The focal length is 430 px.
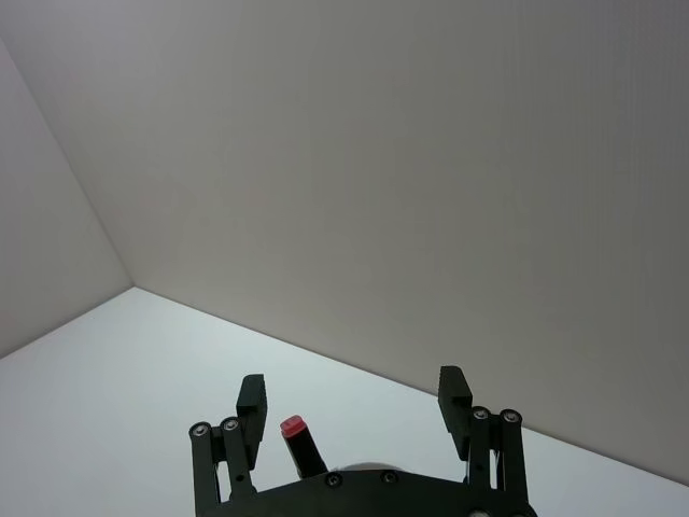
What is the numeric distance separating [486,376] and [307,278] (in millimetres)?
217

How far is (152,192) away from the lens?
0.628 meters

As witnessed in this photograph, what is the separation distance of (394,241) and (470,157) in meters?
0.110

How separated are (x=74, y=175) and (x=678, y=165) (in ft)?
2.969

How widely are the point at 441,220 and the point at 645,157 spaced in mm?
137

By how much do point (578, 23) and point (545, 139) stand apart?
0.062 meters

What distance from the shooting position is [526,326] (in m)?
0.326

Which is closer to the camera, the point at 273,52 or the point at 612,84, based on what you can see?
the point at 612,84

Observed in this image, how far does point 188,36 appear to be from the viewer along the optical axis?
16.04 inches

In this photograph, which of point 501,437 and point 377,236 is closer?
point 501,437

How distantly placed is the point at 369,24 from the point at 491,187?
138mm

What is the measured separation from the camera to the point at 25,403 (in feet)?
2.060

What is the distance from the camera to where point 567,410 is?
0.340m

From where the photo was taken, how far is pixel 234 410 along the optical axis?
1.623 feet

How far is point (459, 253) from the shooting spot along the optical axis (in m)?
0.334

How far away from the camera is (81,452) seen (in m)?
0.505

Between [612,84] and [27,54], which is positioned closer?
[612,84]

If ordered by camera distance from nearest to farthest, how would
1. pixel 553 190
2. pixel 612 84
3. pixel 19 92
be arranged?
pixel 612 84 < pixel 553 190 < pixel 19 92

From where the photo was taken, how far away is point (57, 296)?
80.0 centimetres

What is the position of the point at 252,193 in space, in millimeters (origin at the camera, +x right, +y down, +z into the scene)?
(-100, -73, 472)

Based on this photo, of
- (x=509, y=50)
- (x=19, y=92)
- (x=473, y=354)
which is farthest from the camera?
(x=19, y=92)

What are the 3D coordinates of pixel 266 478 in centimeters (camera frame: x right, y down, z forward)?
(-7.3, 21.1, 40.5)

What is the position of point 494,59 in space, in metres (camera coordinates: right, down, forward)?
(0.089, -0.117, 0.246)
